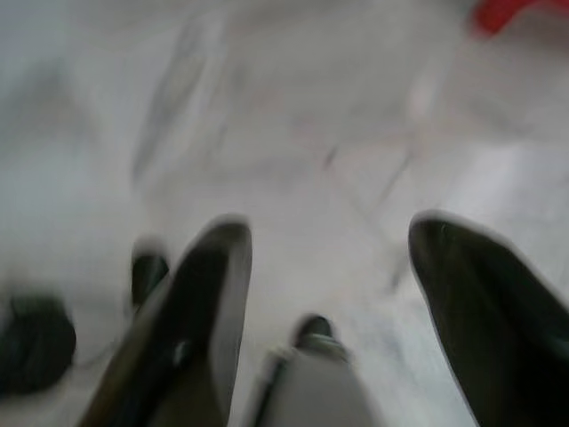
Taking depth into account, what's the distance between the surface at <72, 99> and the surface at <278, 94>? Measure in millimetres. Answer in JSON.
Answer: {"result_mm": 479}
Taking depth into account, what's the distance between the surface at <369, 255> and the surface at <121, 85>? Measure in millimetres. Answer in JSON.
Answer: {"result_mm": 662}
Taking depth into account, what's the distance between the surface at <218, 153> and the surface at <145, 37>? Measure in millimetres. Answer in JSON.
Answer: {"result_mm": 367}
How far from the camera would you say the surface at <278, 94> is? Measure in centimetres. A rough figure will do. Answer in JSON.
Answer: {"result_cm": 80}
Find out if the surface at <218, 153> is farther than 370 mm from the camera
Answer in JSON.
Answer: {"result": true}
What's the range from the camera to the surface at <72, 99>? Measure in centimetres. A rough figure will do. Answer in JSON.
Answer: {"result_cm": 83}
